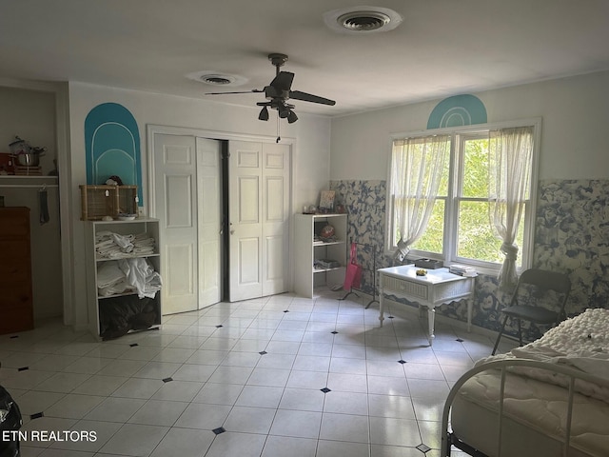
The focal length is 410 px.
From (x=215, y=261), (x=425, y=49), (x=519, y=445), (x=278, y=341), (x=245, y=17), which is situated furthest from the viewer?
(x=215, y=261)

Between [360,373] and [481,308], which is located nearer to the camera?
[360,373]

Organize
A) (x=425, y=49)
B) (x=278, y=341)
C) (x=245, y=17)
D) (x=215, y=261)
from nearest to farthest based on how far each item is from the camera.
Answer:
1. (x=245, y=17)
2. (x=425, y=49)
3. (x=278, y=341)
4. (x=215, y=261)

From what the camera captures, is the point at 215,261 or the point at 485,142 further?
the point at 215,261

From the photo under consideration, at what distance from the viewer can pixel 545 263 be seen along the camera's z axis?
12.9ft

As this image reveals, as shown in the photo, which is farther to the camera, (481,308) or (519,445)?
(481,308)

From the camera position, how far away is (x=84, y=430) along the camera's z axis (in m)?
2.68

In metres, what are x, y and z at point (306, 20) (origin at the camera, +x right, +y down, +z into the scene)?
(0.01, -1.28, 2.52)

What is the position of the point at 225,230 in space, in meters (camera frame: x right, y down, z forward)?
(-1.07, 0.03, 5.49)

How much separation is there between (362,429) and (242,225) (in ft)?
11.0

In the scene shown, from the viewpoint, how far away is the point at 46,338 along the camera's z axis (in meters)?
4.20

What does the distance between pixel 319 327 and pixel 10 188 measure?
12.4ft

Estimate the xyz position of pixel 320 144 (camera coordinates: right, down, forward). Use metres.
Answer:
(0.24, -1.27, 6.19)

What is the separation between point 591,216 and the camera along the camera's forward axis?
361 cm

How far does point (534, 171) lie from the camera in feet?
13.0

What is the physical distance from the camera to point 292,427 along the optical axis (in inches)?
107

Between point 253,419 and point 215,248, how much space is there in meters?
2.90

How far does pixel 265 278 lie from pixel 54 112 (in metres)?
3.26

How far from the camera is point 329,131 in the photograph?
627 centimetres

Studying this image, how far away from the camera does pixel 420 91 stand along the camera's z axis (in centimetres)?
444

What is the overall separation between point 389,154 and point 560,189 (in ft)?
6.95

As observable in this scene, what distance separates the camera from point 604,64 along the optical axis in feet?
11.0

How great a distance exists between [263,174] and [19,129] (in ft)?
9.30
